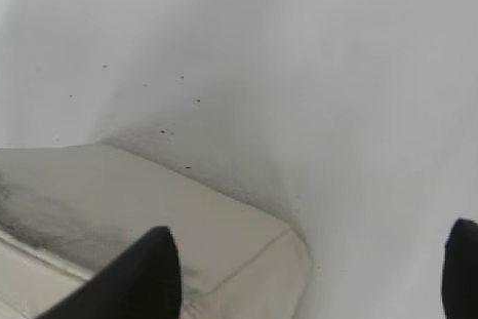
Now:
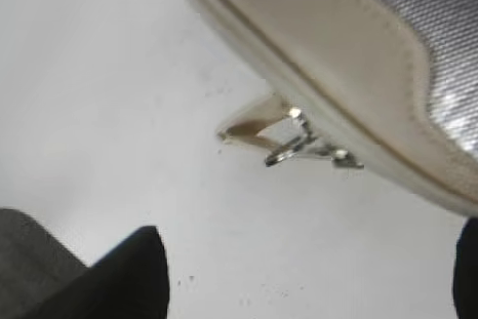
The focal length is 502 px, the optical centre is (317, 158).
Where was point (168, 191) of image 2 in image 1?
out of view
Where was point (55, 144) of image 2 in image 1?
out of view
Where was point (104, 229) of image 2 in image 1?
out of view
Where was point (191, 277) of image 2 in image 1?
out of view
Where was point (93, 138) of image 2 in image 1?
out of view
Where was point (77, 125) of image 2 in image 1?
out of view
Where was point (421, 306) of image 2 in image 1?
out of view
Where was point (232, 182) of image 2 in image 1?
out of view
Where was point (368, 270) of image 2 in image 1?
out of view
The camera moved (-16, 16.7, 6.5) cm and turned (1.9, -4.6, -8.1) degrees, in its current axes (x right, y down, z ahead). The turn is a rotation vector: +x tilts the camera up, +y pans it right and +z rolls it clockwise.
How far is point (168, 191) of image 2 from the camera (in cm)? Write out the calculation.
In image 1: out of view, so can't triangulate
Estimated depth ≈ 30.6 cm
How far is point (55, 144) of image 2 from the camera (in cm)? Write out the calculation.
In image 1: out of view, so can't triangulate
Estimated depth ≈ 33.8 cm
